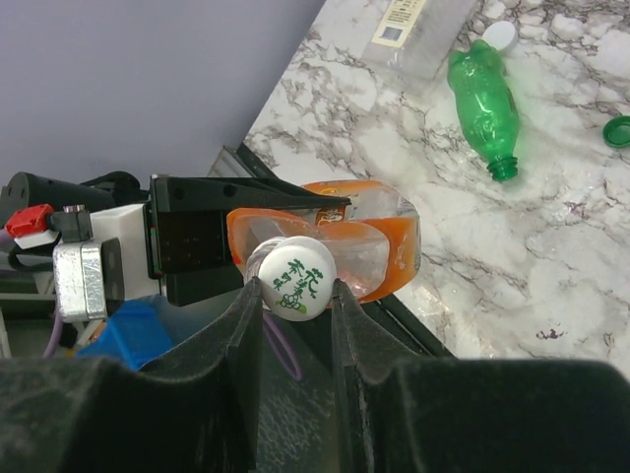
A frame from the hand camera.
To separate the green bottle near [486, 108] from the white bottle cap near [298, 271] by inserting the gripper between them, on which side of the green bottle near [486, 108] does it enter in the image, left or right?
left
Suppose the length of the white bottle cap near [298, 271] minus the length of the green bottle near [486, 108] came out below zero. Must something have gone wrong?
no
If the white bottle cap near [298, 271] rested centered on top of the green bottle near [486, 108], would it hide the green bottle near [486, 108] from a camera looking straight down?
no
A graduated filter darkens the photo progressively toward its top edge. Which of the marble or the green bottle near [486, 108] gets darkened more?
the green bottle
Measuring distance in pixels from the image's bottom edge, which of the marble or the green bottle near [486, 108] is farther?
the green bottle
If a sheet were pulled sideways across the picture so it covered the marble before the white bottle cap near [298, 271], which side would it come from, left or right?
right
